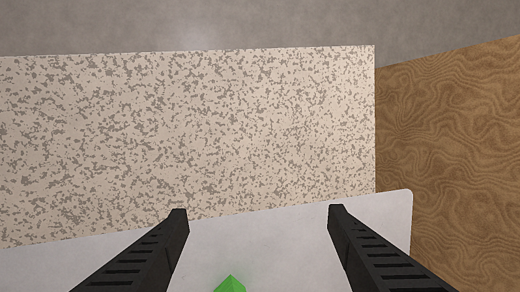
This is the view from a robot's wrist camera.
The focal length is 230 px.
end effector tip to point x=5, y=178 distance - 26.1 centimeters
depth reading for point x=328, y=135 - 30.6 centimeters
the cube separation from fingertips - 19.6 centimeters
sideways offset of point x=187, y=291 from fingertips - left: 8.7 centimeters
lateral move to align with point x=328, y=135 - right: 9.3 centimeters
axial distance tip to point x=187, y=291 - 9.5 centimeters
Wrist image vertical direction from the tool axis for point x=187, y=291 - down
